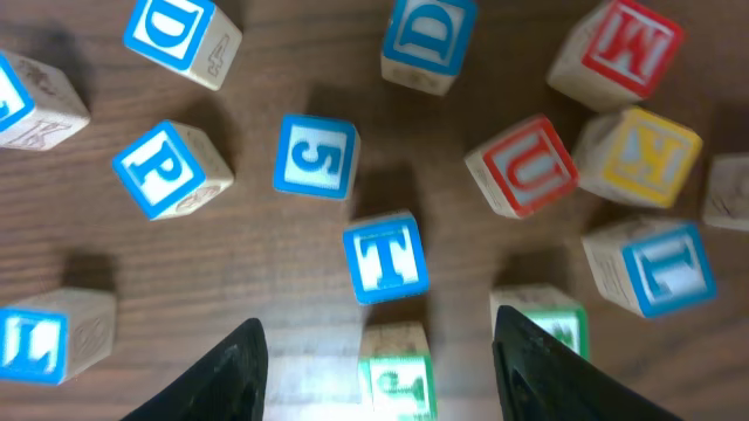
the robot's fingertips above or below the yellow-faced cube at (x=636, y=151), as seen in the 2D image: Below.
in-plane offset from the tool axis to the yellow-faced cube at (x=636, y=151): 4.0 inches right, then 1.2 inches up.
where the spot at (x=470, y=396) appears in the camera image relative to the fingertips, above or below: Below.
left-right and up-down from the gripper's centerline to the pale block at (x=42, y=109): 5.4 inches left, then 1.7 inches up.
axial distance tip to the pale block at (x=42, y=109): 3.4 inches.
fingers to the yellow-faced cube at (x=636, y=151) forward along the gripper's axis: 2.8 inches.
